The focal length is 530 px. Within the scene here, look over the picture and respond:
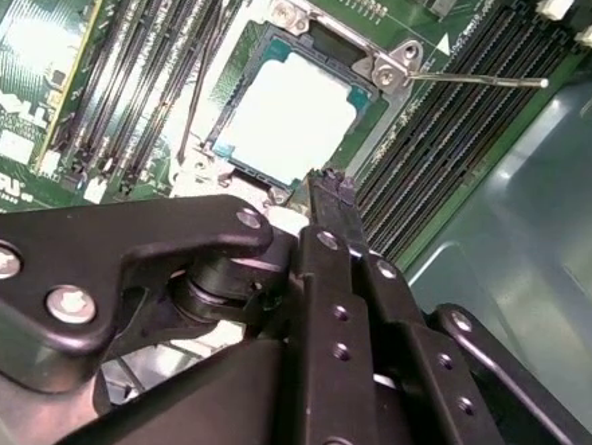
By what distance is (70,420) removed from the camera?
2.62 inches

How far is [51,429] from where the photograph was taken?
0.212ft

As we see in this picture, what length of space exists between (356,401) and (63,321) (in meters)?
0.04

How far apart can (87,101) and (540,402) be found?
0.19 meters

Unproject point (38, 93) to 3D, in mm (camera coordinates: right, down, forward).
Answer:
(-104, -52, 211)

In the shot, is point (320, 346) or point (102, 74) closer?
point (320, 346)

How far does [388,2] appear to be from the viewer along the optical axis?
0.661 ft

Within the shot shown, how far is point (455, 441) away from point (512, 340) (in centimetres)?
12.6

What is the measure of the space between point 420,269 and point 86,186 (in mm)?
157

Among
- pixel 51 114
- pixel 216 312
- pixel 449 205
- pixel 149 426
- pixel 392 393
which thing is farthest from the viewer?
pixel 449 205

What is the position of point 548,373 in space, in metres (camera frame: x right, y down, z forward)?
(0.081, 0.048, 0.170)

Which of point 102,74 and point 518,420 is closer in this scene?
point 518,420

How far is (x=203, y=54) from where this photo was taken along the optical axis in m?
0.20

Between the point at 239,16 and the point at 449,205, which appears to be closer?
the point at 239,16

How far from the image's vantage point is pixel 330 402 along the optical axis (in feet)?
0.24

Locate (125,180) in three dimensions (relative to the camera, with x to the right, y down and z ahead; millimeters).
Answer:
(-72, -18, 223)

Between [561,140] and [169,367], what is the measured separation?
0.23 m

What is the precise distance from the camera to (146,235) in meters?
0.09

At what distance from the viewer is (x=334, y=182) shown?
0.539 feet

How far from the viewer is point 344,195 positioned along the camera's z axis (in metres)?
0.16

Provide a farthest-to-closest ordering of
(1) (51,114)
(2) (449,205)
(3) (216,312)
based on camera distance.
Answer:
(2) (449,205) > (1) (51,114) > (3) (216,312)

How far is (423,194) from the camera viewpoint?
0.788 ft
